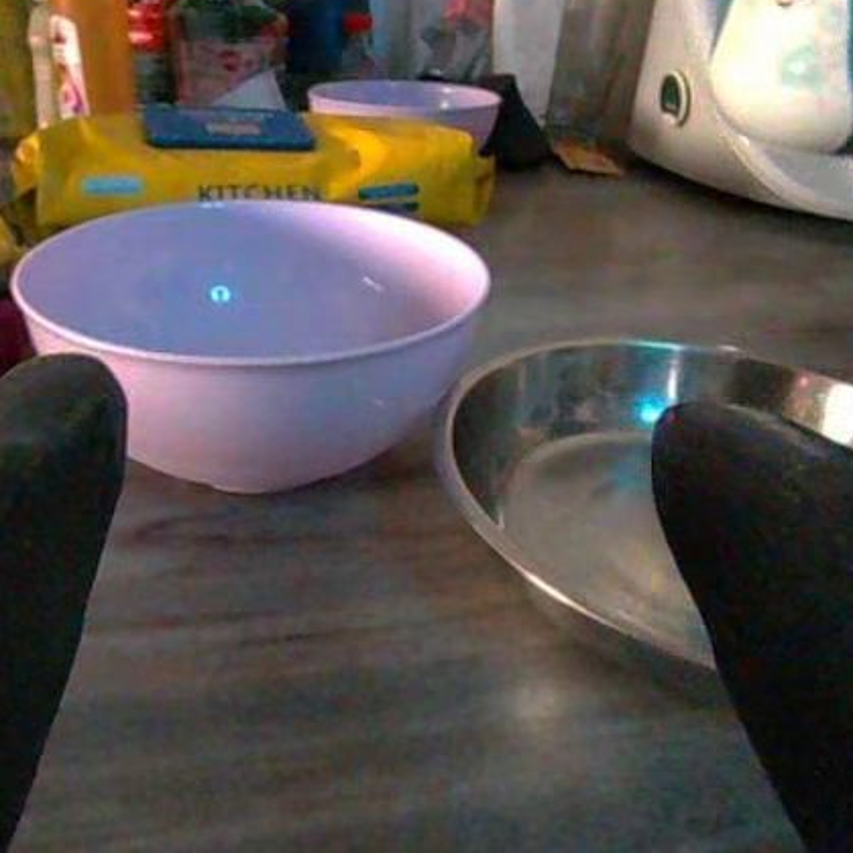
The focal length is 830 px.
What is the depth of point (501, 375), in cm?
26.7
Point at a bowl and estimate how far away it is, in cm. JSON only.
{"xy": [249, 330], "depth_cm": 29.5}
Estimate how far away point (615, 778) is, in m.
0.169
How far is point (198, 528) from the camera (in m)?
0.238
